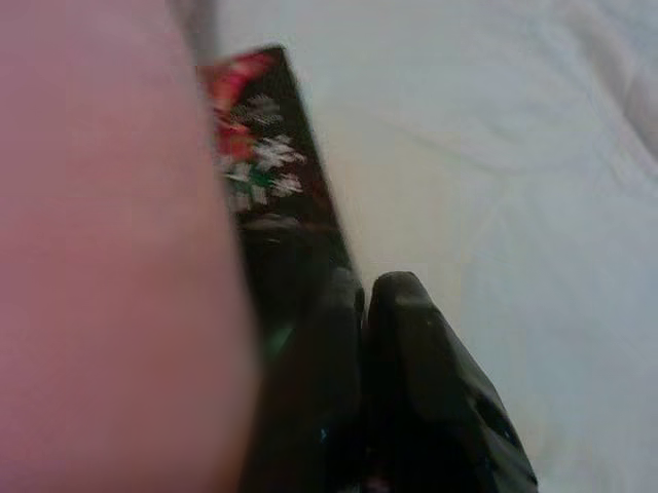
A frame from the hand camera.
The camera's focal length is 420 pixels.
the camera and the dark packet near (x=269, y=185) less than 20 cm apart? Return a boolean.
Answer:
True
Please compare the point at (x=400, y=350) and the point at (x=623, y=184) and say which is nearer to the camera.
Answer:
The point at (x=400, y=350)
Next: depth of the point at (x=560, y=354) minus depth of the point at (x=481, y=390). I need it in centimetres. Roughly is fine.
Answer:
7 cm
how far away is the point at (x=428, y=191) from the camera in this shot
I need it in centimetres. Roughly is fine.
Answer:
17 cm
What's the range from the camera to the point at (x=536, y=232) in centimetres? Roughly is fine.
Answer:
16 cm
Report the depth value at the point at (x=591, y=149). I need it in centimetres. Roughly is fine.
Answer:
18 cm
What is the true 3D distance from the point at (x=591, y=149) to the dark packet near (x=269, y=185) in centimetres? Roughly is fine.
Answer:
14 cm
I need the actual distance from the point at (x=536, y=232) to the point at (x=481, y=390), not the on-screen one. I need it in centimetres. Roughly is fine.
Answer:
11 cm
